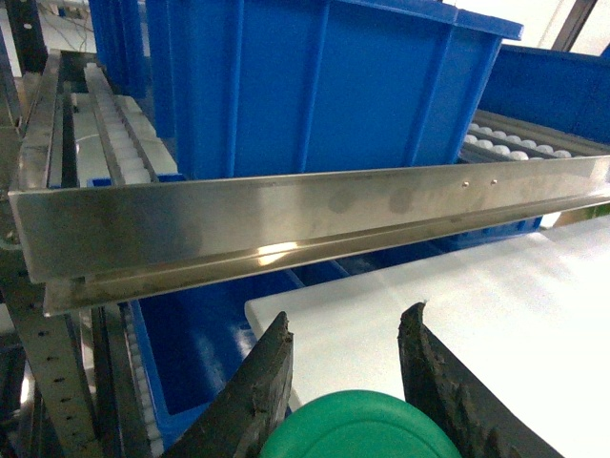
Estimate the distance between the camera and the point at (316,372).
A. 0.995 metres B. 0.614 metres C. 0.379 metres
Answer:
C
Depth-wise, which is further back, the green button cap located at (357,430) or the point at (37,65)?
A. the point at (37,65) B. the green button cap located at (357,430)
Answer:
A
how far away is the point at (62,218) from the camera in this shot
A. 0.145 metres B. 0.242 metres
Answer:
B
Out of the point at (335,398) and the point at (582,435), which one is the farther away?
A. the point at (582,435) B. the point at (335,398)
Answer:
A
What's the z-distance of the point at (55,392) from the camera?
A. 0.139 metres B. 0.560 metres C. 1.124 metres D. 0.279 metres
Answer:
B
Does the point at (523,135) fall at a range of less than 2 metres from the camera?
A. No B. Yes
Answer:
B
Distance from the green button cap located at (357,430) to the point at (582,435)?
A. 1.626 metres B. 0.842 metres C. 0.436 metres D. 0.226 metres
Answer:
C
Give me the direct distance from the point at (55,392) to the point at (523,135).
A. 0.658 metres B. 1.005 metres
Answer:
B
